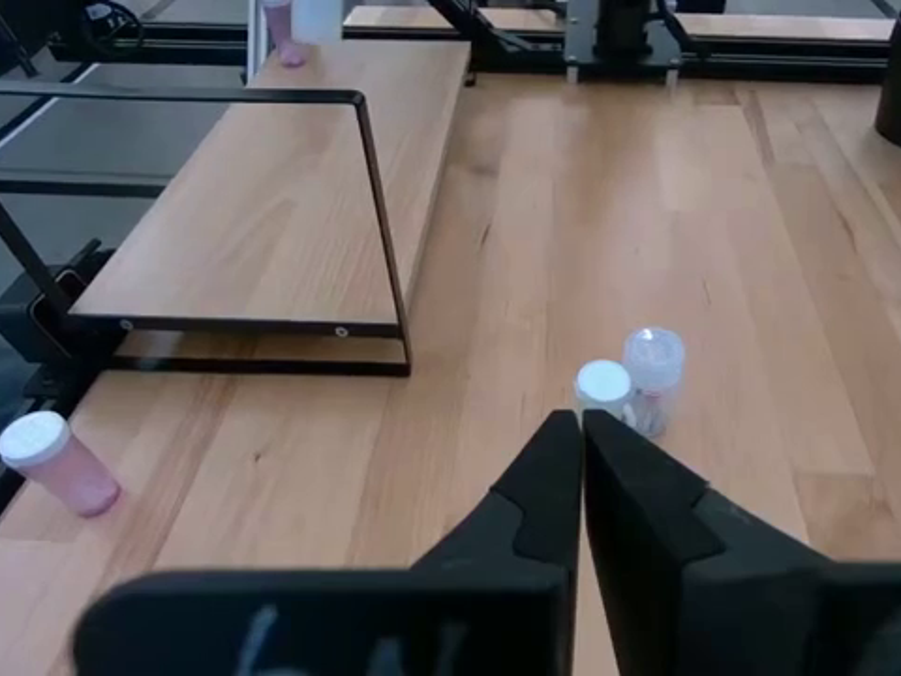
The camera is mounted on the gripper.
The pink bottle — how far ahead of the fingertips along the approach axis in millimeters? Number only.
144
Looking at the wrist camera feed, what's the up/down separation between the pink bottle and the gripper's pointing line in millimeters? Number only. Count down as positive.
90
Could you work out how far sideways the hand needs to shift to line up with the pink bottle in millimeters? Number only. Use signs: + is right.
-237
